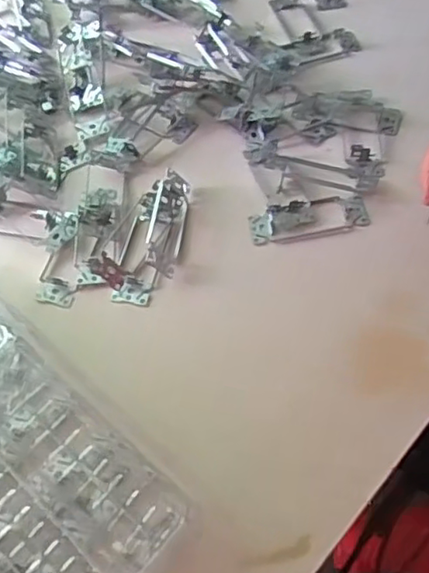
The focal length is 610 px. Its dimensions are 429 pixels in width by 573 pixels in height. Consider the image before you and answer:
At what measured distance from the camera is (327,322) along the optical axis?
0.509 meters

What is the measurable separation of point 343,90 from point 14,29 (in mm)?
380

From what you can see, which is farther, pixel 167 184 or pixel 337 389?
pixel 167 184

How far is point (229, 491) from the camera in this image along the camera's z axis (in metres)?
0.443

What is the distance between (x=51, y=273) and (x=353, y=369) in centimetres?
27.3

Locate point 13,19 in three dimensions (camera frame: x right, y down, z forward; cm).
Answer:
(-23.2, -30.8, 69.6)

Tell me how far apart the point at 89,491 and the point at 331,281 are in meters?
0.255

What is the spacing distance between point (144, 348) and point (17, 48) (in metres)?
0.392

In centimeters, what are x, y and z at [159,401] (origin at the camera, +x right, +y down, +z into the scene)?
(-4.3, 9.0, 48.5)

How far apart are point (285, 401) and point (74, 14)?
1.685 feet

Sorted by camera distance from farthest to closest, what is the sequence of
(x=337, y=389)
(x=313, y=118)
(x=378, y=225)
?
(x=313, y=118)
(x=378, y=225)
(x=337, y=389)

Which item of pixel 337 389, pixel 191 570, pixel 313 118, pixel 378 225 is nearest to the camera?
pixel 191 570

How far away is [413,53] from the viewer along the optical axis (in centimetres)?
62.7

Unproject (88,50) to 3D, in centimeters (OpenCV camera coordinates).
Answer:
(-13.8, -25.8, 65.8)

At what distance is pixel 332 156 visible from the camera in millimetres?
578

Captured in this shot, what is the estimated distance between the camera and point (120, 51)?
2.142ft

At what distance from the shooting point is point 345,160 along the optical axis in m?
0.566

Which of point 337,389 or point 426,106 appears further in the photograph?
point 426,106

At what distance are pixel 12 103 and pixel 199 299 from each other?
0.976ft

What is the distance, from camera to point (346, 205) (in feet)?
1.791

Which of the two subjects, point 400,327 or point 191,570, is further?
point 400,327

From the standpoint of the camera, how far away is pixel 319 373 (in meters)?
0.490

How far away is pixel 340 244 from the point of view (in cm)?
52.8
